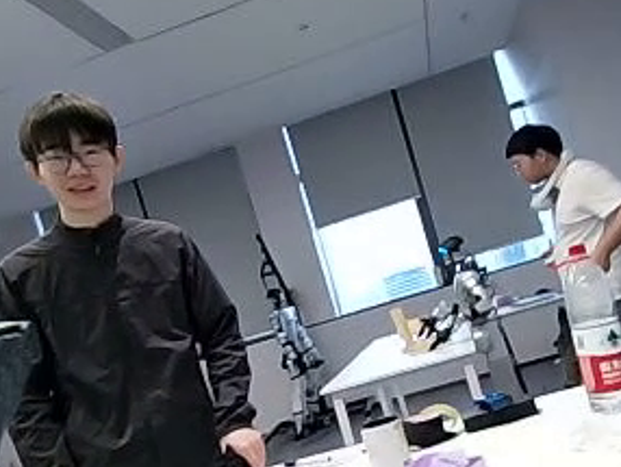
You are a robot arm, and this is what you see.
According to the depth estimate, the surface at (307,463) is 4.6 ft from the camera.
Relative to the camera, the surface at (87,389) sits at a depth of 4.1 ft.
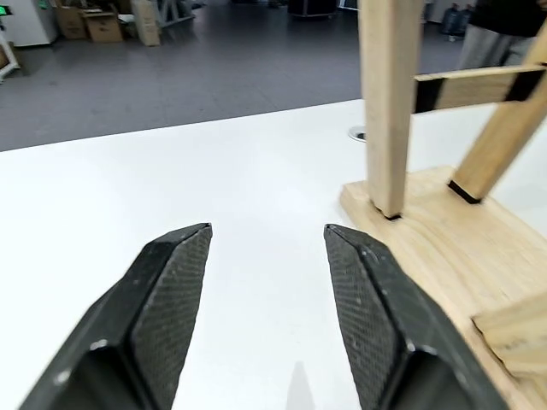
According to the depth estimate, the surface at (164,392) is 0.2 ft from the camera.
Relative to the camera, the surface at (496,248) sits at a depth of 0.8 ft.
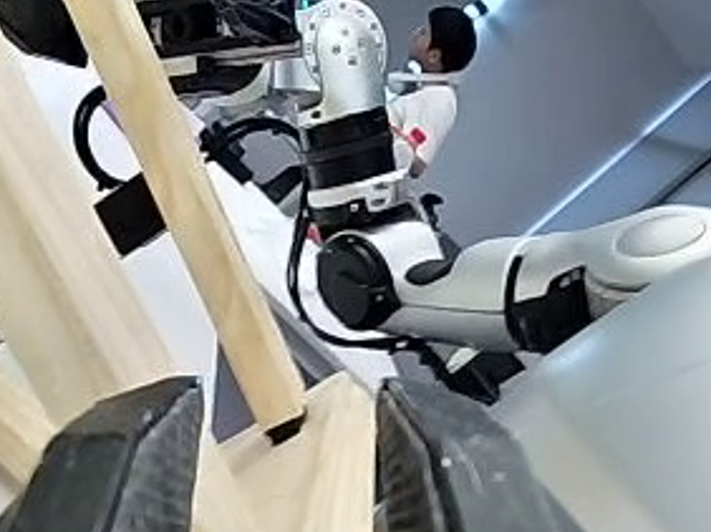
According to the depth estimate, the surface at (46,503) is 0.2 ft from the camera.
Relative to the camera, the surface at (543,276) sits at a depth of 1.4 ft.
